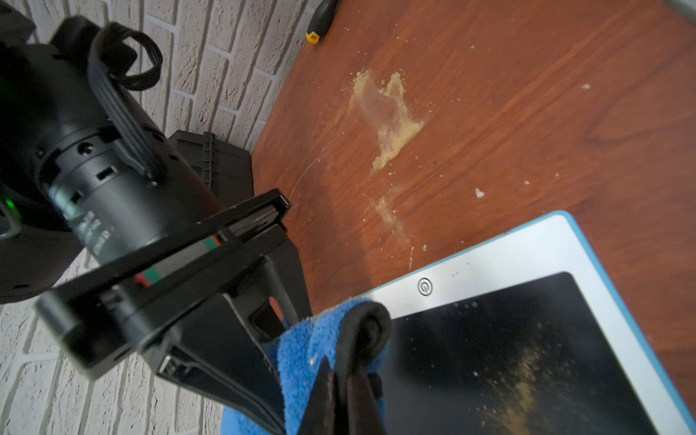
Prompt: I'm trying to figure out how much farther back the power button at (x=424, y=286) is than the drawing tablet at (x=508, y=256). Any idea in millimeters?
Response: 44 millimeters.

Prompt: closest to cam between the point at (x=271, y=19) and the blue cloth at (x=301, y=350)?
Response: It's the blue cloth at (x=301, y=350).

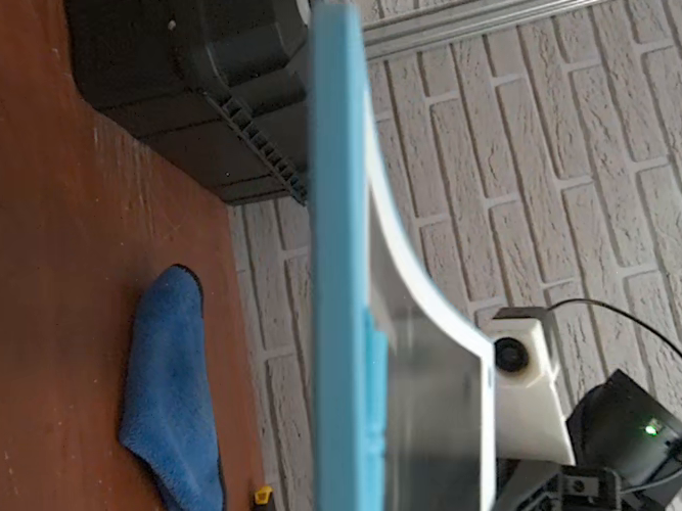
Prompt: I'm trying to figure out how much farther back the blue cloth at (x=175, y=388) is than the point at (x=611, y=475). Any idea in millimeters?
Response: 134 millimeters.

Prompt: closest to cam between the point at (x=671, y=221) and the point at (x=109, y=0)?
Response: It's the point at (x=109, y=0).

